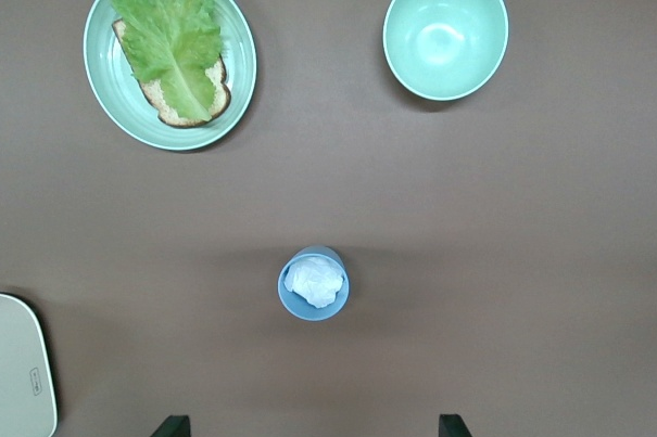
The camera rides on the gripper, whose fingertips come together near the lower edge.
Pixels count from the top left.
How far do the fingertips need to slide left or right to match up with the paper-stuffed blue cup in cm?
2.5cm left
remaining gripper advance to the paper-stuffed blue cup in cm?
34.2cm
